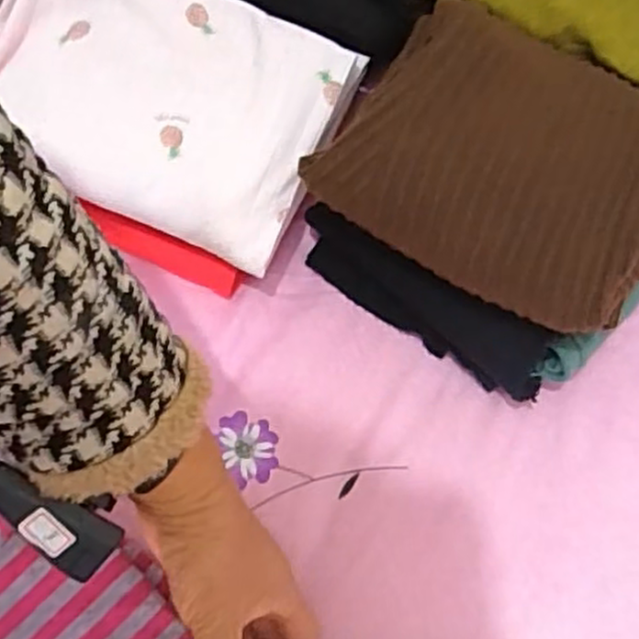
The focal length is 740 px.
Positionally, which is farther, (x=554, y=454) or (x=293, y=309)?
(x=293, y=309)

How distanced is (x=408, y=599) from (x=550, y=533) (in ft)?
0.308

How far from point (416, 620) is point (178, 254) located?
276mm

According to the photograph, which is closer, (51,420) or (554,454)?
(51,420)

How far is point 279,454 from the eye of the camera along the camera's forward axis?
1.590 ft

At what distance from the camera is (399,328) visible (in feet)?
1.666

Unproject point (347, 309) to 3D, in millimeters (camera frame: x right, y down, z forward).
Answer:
(20, -7, 519)

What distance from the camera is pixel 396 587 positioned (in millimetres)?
454

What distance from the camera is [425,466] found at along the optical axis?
0.476 meters

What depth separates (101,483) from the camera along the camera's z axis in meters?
0.333

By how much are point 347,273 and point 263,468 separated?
0.463ft

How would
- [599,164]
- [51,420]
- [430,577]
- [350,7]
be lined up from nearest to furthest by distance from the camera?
[51,420] → [599,164] → [430,577] → [350,7]

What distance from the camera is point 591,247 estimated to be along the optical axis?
0.393 metres

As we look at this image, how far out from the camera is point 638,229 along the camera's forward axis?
38.8 cm

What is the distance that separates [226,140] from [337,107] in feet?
0.256

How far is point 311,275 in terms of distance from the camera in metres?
0.529

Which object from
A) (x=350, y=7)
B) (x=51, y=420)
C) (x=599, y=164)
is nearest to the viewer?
(x=51, y=420)

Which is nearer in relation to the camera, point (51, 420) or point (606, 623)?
point (51, 420)

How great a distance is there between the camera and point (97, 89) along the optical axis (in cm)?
49.6

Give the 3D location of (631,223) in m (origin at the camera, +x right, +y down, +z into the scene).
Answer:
(0.170, -0.052, 0.391)

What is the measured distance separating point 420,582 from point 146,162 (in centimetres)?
31.2

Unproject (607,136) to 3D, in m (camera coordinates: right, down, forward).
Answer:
(0.168, -0.107, 0.415)

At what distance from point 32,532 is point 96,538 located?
0.028 meters
